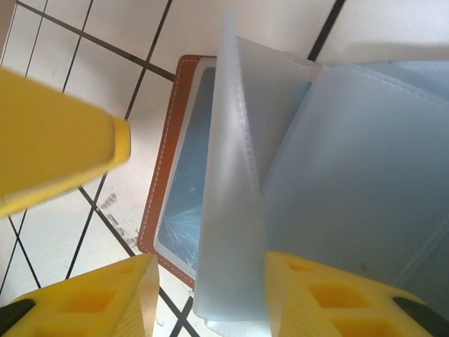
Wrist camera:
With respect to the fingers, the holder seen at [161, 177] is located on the left.
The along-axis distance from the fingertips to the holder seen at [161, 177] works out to seven centimetres.
